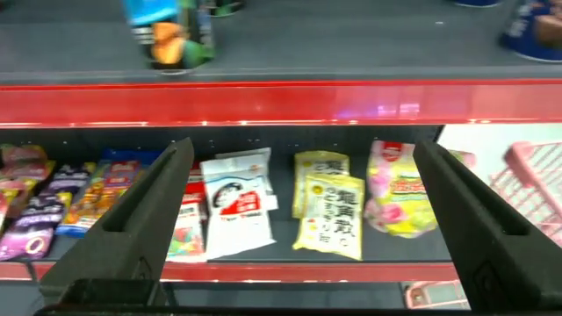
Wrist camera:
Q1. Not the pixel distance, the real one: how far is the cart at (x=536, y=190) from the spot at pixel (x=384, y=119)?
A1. 357 millimeters

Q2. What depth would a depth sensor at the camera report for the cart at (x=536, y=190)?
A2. 451 millimeters

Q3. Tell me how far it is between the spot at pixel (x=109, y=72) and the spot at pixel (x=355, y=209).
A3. 515 millimeters

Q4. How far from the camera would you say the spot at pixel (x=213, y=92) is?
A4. 264 millimeters

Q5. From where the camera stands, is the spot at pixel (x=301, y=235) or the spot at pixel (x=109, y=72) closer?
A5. the spot at pixel (x=109, y=72)

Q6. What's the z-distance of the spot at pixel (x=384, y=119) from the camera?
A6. 273 millimeters

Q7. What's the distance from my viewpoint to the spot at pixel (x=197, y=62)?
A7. 270 millimeters

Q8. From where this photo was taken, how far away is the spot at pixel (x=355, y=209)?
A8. 626 millimeters

